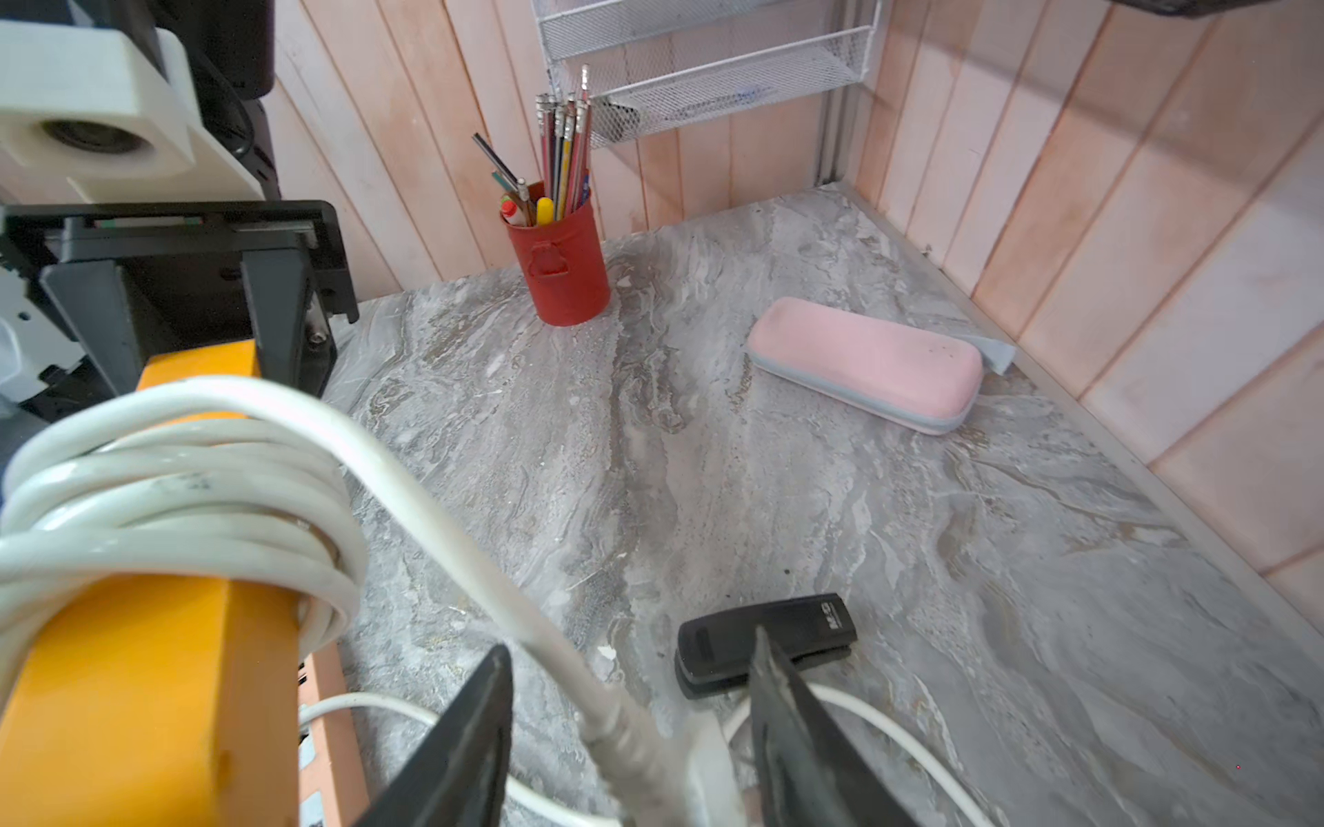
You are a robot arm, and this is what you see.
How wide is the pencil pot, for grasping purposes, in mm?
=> 84
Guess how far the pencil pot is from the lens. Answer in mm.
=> 454
